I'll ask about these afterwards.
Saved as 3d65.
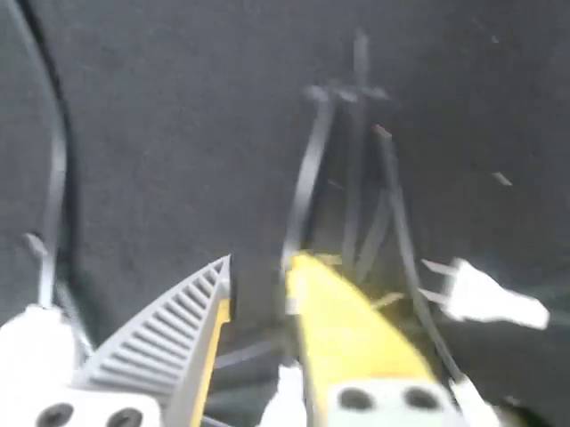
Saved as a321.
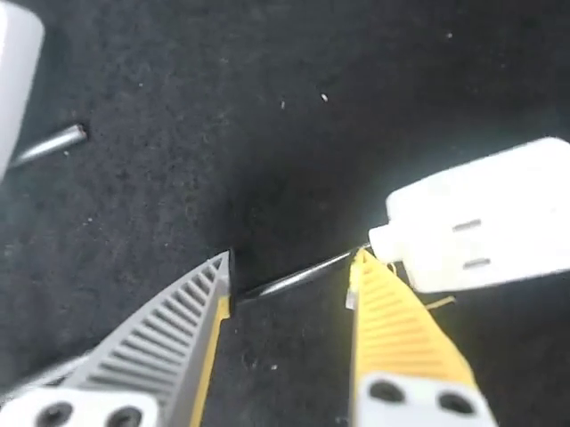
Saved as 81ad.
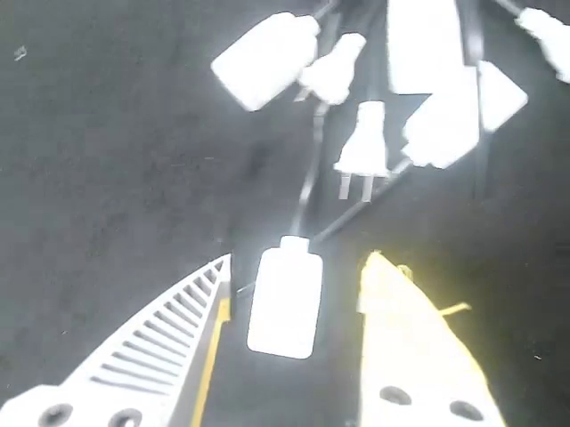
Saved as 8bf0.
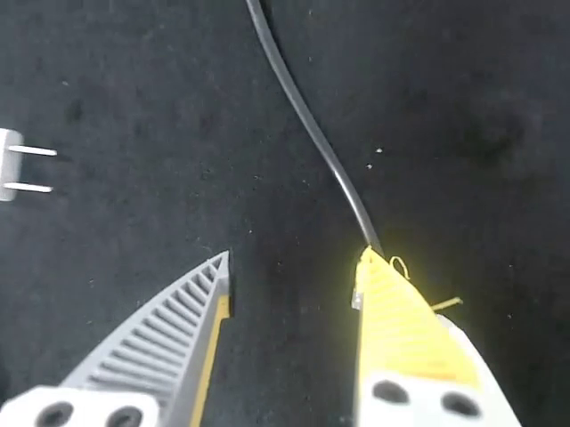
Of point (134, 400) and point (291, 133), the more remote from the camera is point (291, 133).
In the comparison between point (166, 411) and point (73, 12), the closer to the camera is point (166, 411).
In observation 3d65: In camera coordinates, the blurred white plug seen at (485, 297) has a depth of 6.8 in.
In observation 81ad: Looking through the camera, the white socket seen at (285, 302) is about 7.1 in away.
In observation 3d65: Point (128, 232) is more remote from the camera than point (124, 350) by 3.1 in.
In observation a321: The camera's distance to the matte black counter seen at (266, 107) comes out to 4.8 in.
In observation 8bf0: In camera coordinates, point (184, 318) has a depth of 3.8 in.
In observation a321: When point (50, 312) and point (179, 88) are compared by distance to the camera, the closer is point (179, 88).
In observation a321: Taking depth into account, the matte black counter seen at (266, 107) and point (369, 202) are 1.8 in apart.
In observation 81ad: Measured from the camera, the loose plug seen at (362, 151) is 7.7 in away.
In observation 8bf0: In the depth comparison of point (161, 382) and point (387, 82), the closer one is point (161, 382).
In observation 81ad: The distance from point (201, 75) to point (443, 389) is 8.0 in.
